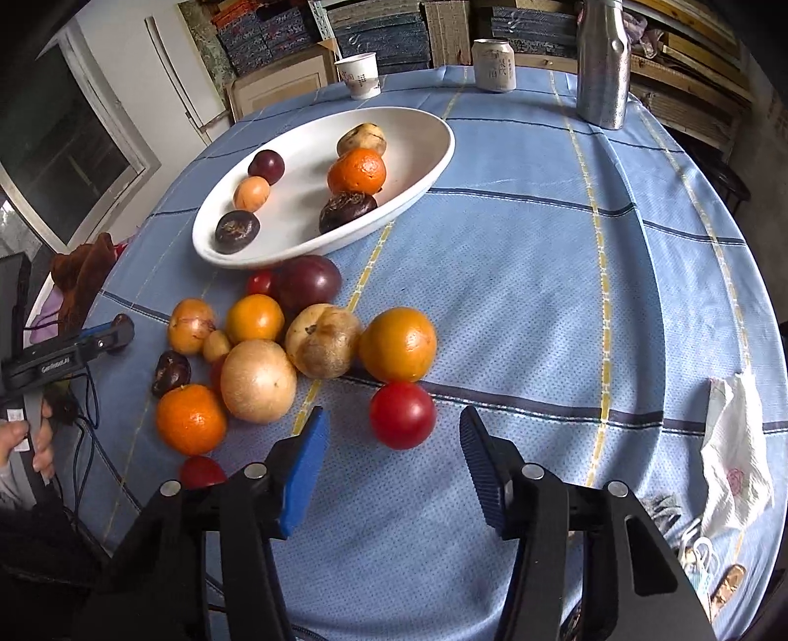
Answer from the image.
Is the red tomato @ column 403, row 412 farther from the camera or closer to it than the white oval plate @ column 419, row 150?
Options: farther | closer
closer
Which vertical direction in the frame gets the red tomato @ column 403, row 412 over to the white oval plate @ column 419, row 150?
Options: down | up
up
